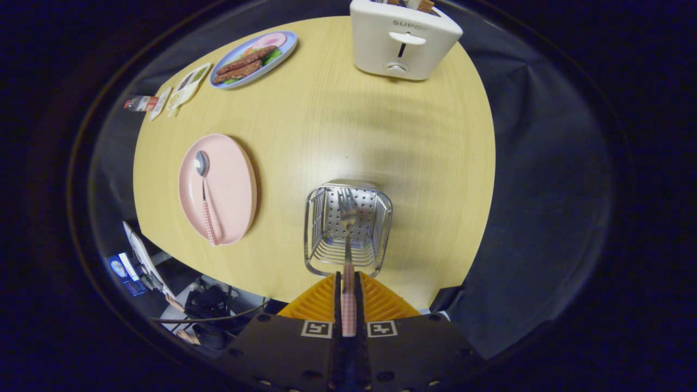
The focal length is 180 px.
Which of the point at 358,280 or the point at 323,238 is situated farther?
the point at 323,238

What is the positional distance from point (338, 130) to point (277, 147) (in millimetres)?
97

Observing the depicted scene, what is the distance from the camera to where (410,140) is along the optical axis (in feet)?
0.785

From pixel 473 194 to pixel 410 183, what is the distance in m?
0.125

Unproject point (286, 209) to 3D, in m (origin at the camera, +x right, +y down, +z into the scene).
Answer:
(-0.104, 0.017, 0.256)

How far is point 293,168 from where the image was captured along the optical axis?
9.70 inches

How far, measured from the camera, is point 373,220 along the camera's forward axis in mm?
253

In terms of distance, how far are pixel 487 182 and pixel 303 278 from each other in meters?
0.388

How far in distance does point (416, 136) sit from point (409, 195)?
4.10 inches

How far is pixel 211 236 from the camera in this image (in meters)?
0.236

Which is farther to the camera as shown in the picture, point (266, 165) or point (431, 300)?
point (431, 300)

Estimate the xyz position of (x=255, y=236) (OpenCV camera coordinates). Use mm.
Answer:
(-166, 70, 261)

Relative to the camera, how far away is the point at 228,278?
274mm

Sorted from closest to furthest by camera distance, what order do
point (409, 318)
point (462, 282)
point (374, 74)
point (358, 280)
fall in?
point (409, 318) → point (358, 280) → point (374, 74) → point (462, 282)

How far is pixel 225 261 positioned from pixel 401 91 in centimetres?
48.6

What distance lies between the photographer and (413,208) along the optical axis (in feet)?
0.842

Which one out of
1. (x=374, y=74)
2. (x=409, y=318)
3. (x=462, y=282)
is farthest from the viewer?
(x=462, y=282)

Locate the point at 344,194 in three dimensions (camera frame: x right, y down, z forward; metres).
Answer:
(-0.013, -0.009, 0.239)

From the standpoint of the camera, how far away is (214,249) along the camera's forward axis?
0.870ft

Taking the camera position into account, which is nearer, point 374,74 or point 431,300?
point 374,74

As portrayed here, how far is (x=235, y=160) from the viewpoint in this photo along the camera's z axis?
0.776 ft

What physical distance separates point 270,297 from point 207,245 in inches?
7.36

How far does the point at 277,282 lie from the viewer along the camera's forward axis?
275 millimetres
